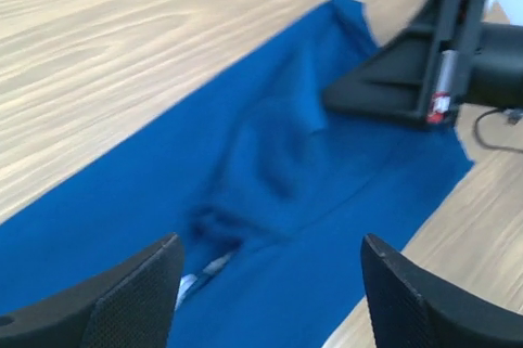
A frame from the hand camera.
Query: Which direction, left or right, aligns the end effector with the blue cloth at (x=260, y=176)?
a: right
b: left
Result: b
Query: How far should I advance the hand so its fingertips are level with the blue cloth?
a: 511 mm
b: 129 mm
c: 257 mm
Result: b
